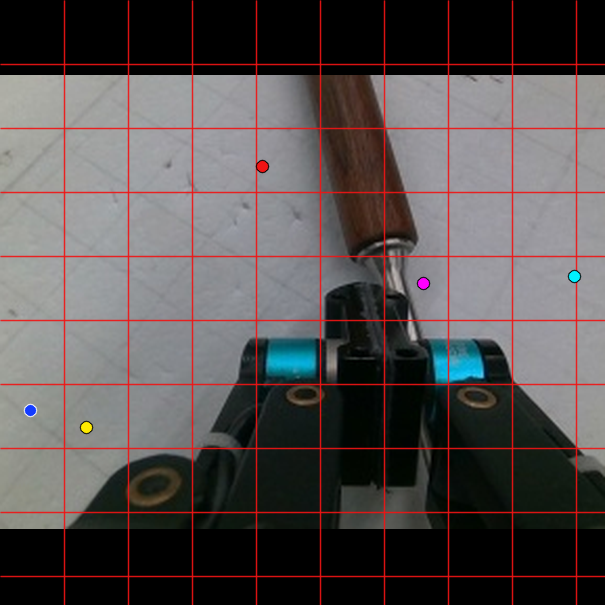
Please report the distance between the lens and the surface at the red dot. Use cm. 12.7
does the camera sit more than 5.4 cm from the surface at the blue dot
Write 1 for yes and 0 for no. 1
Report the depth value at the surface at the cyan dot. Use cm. 11.8
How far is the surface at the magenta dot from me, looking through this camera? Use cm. 11.7
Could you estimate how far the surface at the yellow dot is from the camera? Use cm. 10.5
